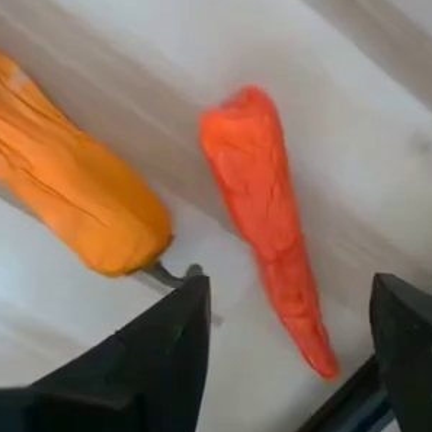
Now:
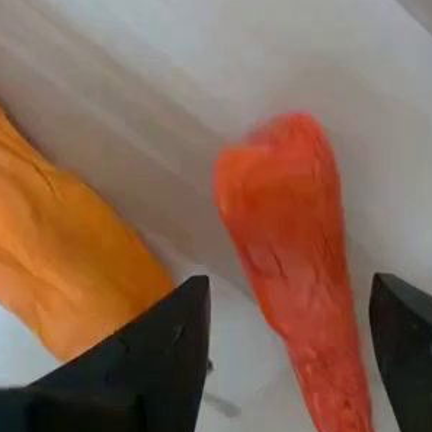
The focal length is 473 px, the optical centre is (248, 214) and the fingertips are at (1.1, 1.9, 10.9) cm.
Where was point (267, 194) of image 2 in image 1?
[236, 144]
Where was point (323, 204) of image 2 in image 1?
[274, 148]
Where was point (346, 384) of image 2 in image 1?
[299, 281]
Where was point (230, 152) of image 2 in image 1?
[209, 114]
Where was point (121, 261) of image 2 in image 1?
[135, 197]
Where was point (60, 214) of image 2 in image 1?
[92, 164]
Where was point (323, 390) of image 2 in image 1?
[282, 286]
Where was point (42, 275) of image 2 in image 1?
[80, 205]
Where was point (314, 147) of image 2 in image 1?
[266, 109]
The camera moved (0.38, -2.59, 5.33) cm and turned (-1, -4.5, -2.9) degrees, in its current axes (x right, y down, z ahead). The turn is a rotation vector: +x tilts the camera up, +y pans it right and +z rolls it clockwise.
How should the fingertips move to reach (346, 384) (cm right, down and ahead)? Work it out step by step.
Match in image 1: (299, 281)
Lens distortion: small
Without the rotation = (299, 281) rotated by (1, 4.5, 2.9) degrees = (333, 277)
Parallax in y = 277 - 384 = -107 px
Pixels from centre = 277 - 214 = 63 px
Depth = (focal length × move down - pixels from centre × move ahead) / parallax = (473 × (-2.59) - 63 × 5.33) / (-107) = (-1225.07 - 335.79) / (-107) = -1560.86 / (-107) = 14.6 cm
Right of the camera = (x - centre x) × depth / focal length = (346 - 248) × 14.6 / 473 = 3.0 cm
Down from the camera = (y - centre y) × depth / focal length = (384 - 214) × 14.6 / 473 = 5.2 cm
Offset = (right, down, depth) - fingertips = (3.0, 5.2, 14.6) - (1.1, 1.9, 10.9) = (1.9, 3.3, 3.7) cm
Would closing now pinch that exact spot? no
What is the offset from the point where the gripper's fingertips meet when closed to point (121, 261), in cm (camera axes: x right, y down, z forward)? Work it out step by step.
Match in image 1: (135, 197)
Lens distortion: small
Without the rotation = (135, 197) rotated by (1, 4.5, 2.9) degrees = (175, 184)
Parallax in y = 184 - 261 = -77 px
Pixels from centre = 184 - 214 = -30 px
Depth = (focal length × move down - pixels from centre × move ahead) / parallax = (473 × (-2.59) - (-30) × 5.33) / (-77) = (-1225.07 - (-159.9)) / (-77) = -1065.17 / (-77) = 13.8 cm
Right of the camera = (x - centre x) × depth / focal length = (121 - 248) × 13.8 / 473 = -3.7 cm
Down from the camera = (y - centre y) × depth / focal length = (261 - 214) × 13.8 / 473 = 1.4 cm
Offset = (right, down, depth) - fingertips = (-3.7, 1.4, 13.8) - (1.1, 1.9, 10.9) = (-4.8, -0.5, 2.9) cm
Would closing now pinch that exact spot? no
